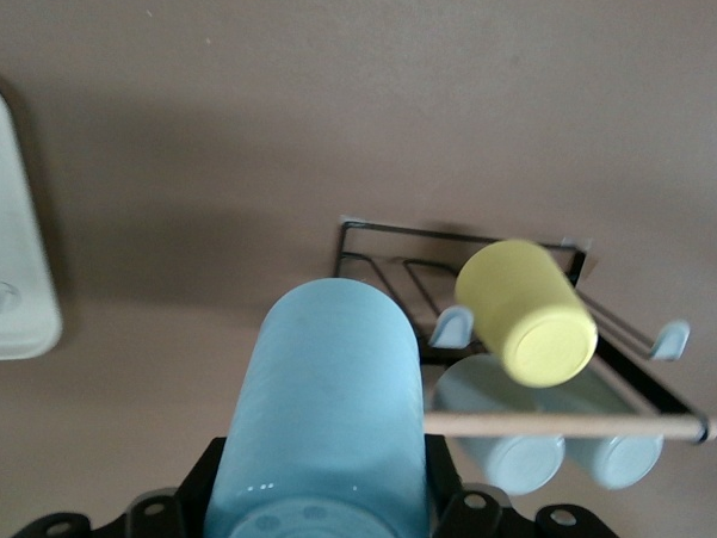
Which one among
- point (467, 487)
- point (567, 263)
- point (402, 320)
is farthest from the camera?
point (567, 263)

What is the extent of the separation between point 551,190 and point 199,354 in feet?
1.14

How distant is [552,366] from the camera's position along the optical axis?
0.27 metres

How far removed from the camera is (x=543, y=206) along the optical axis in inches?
16.35

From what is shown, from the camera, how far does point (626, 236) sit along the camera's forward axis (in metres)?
0.44

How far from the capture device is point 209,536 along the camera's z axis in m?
0.11

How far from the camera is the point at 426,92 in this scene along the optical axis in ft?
1.18

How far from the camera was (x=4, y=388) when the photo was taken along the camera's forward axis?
1.280 ft

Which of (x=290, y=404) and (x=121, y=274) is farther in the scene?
(x=121, y=274)

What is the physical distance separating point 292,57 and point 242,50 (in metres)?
0.04

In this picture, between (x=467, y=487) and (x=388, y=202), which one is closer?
(x=467, y=487)

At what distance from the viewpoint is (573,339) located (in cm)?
26.8

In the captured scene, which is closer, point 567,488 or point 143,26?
point 143,26

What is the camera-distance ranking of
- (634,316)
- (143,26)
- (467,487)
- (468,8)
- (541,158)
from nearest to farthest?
(467,487)
(143,26)
(468,8)
(541,158)
(634,316)

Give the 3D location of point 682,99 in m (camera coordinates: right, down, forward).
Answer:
(0.280, -0.146, 0.399)

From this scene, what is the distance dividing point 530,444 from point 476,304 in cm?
10.9

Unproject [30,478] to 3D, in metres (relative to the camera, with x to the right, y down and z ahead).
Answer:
(-0.311, 0.199, 0.430)

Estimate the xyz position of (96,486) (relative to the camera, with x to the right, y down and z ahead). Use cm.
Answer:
(-25.9, 21.4, 44.7)

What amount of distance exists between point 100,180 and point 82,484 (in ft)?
1.00

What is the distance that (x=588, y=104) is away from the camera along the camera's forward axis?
1.265 ft

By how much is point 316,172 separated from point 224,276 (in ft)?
0.38

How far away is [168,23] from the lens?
1.022ft

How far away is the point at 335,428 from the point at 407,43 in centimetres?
31.0
